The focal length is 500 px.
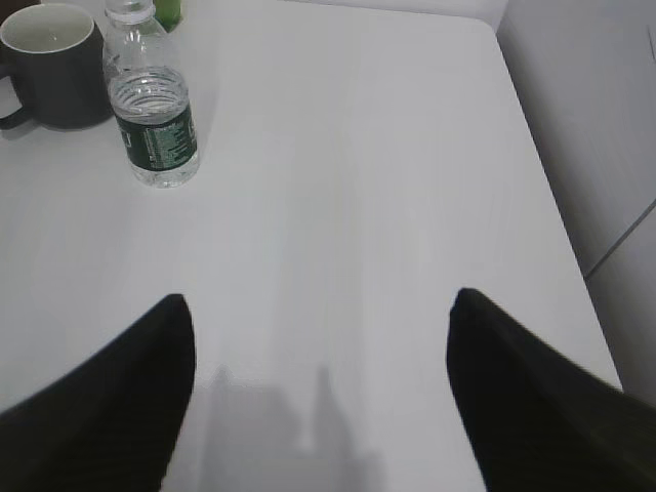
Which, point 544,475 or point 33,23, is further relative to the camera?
point 33,23

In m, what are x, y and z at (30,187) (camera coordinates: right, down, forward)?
(-0.275, -0.037, 0.465)

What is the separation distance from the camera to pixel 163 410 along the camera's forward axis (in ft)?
0.326

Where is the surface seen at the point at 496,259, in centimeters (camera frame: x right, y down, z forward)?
(14.4, 2.8, 43.8)

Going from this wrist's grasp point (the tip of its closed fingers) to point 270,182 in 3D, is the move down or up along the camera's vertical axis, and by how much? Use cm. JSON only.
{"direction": "up", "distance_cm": 6.8}

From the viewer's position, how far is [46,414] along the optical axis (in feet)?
0.234

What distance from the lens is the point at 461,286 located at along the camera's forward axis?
418 mm

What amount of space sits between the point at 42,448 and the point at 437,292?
1.223 feet

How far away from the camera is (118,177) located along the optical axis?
478mm

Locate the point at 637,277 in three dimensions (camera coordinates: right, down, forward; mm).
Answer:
(256, 42, 423)

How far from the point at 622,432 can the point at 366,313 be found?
33.4 cm

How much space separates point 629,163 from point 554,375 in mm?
428

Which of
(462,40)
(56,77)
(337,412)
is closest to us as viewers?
(337,412)

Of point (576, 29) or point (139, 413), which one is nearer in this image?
point (139, 413)

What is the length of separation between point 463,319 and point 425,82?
0.535 metres

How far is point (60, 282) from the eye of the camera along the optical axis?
1.319 feet

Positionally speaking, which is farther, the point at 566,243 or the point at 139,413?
the point at 566,243

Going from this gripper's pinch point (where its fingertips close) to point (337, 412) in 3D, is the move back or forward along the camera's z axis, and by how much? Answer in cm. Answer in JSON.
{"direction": "forward", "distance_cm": 22.5}

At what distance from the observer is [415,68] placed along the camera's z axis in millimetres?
620

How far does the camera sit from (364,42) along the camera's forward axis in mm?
653

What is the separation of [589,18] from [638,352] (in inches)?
12.83

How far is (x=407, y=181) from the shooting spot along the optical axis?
1.618 feet

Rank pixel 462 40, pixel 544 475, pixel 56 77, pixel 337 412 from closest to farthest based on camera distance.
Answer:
pixel 544 475 → pixel 337 412 → pixel 56 77 → pixel 462 40

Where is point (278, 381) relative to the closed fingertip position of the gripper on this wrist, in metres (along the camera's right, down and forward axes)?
(-0.036, 0.084, 0.238)

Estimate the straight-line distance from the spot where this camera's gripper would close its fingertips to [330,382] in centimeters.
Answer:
25.4

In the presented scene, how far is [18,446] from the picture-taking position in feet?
0.207

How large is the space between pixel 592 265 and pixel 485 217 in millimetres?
115
